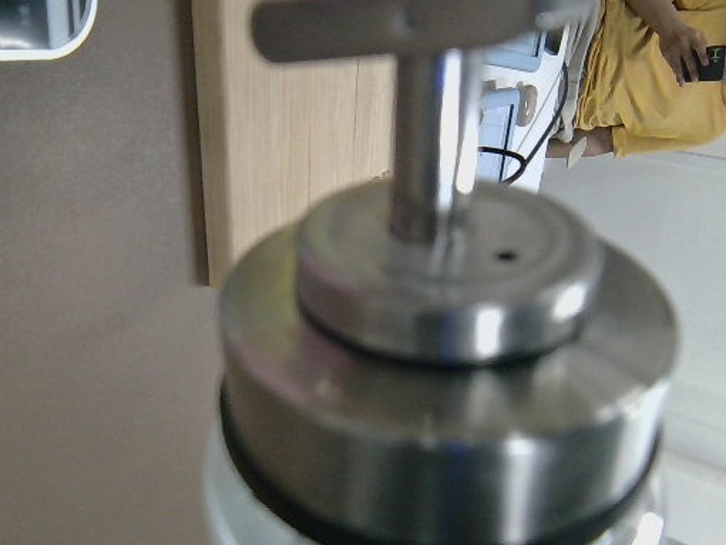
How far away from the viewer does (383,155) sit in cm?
42.1

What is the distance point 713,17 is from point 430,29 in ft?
6.38

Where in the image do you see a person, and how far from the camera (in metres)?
(684,41), 1.629 metres

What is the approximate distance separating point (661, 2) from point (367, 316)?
6.174ft

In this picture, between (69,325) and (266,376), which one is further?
(69,325)

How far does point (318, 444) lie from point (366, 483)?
0.044 feet

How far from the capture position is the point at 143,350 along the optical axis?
11.95 inches

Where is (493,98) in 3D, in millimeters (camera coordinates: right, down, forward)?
(159, -212, 816)

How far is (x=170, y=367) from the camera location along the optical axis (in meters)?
0.32

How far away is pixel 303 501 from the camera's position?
0.504 ft

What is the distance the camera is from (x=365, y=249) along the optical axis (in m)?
0.16

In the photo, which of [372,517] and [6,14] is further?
[6,14]

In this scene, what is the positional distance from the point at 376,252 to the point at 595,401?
61mm

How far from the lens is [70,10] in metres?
0.21

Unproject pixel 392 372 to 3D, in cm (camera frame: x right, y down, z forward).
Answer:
(0.7, 2.3, 14.8)

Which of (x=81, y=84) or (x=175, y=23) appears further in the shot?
(x=175, y=23)

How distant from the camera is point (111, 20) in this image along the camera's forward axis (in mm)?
244

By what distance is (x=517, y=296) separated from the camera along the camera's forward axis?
148 millimetres
